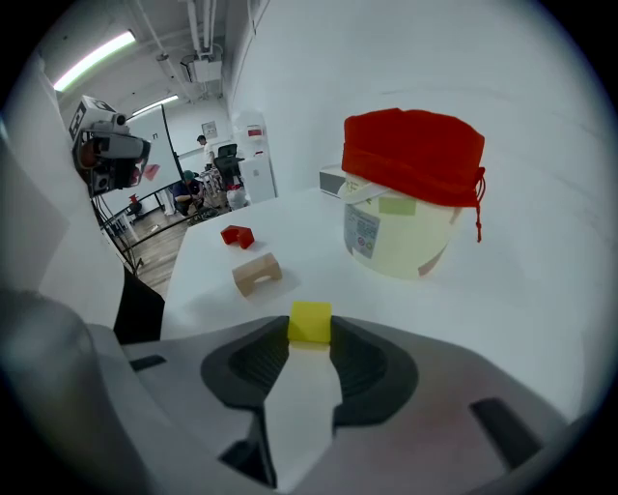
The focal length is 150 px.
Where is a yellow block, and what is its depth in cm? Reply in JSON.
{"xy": [309, 322], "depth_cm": 9.0}
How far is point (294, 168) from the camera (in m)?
0.93
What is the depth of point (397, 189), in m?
0.12
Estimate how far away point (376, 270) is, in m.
0.19
